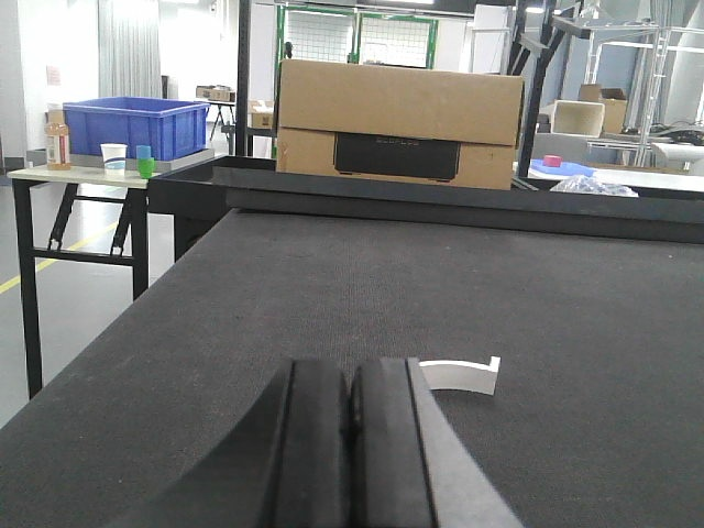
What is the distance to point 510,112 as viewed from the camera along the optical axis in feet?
3.31

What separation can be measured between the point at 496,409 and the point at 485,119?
693mm

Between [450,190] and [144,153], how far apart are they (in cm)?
85.1

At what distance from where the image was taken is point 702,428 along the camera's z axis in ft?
1.42

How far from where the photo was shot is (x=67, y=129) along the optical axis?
1.48m

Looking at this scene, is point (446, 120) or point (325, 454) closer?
point (325, 454)

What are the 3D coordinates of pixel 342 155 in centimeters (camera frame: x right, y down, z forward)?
(0.6, -16.0, 102.4)

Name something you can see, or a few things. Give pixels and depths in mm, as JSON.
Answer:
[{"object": "blue bin", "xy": [138, 124], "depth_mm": 1523}, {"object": "cardboard box", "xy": [396, 114], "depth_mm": 1007}]

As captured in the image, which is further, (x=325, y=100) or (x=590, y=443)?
(x=325, y=100)

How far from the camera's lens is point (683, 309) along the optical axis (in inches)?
27.12

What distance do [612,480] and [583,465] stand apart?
19 mm

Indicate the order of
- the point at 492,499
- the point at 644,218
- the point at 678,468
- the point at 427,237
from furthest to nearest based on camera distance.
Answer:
the point at 644,218 → the point at 427,237 → the point at 678,468 → the point at 492,499

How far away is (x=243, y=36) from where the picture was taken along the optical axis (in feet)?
6.08

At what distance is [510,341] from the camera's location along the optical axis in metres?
0.56

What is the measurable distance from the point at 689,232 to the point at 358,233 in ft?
2.09

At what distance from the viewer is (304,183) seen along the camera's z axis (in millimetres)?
1008

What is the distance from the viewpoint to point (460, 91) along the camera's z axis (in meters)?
1.00

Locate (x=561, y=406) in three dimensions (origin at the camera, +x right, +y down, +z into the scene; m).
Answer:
(0.183, 0.137, 0.451)
